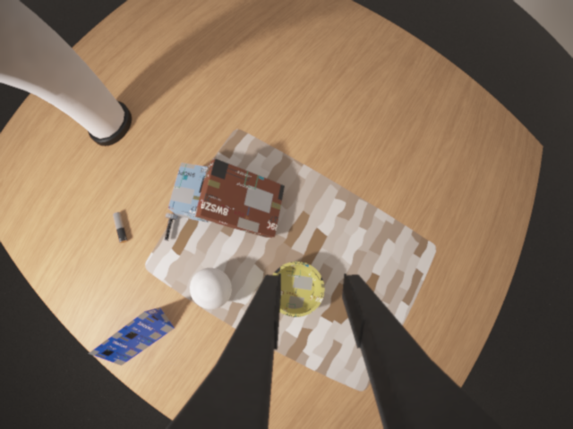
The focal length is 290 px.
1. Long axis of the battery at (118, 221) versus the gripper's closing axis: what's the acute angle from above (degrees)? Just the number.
68
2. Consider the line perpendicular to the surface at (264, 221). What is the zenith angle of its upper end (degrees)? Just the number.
30
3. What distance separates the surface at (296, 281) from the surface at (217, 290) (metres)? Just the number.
0.123
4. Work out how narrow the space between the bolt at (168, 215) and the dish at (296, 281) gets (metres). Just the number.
0.167
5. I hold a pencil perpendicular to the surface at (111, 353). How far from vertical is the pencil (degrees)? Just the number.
57
